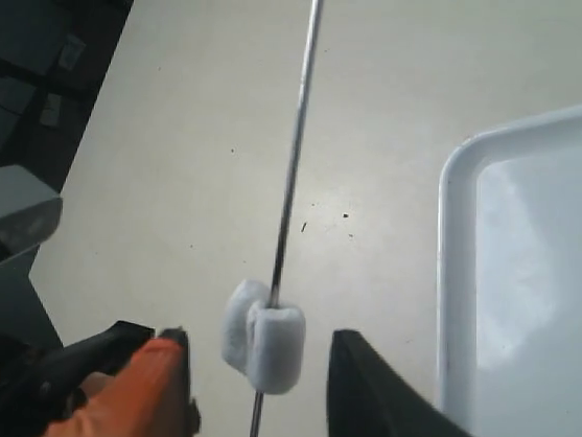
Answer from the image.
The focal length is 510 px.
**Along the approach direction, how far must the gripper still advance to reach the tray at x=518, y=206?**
169 millimeters

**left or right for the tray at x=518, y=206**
right

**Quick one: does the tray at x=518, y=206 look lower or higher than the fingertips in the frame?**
higher

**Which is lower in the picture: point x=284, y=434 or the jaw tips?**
point x=284, y=434

